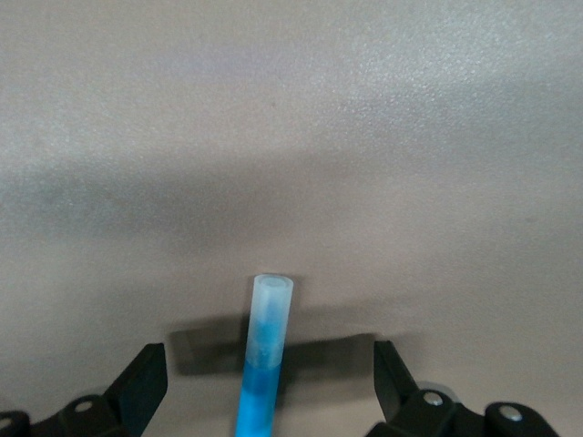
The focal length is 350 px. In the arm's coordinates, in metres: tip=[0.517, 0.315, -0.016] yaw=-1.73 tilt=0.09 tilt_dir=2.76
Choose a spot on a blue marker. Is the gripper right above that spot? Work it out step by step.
Blue marker: pixel (262, 356)
Going straight down, the gripper lands at: (270, 348)
Offset right in the image ~ -0.001 m
Offset up in the image ~ 0.011 m, ignoring height (the point only appears below the landing spot because of the viewpoint)
Image right, in the arm's axes = (cos(yaw), sin(yaw)) = (cos(-1.73), sin(-1.73)) = (-0.159, -0.987)
Image up, in the arm's axes = (-sin(yaw), cos(yaw)) = (0.987, -0.159)
Move = offset right * image right + offset up * image up = -0.001 * (-0.159, -0.987) + 0.011 * (0.987, -0.159) = (0.011, -0.001) m
New position = tip + move = (0.517, 0.315) + (0.011, -0.001) = (0.528, 0.314) m
Distance to move = sqrt(0.011**2 + (-0.001)**2) = 0.011 m
Lined up (within 0.02 m)? 0.011 < 0.02, so yes
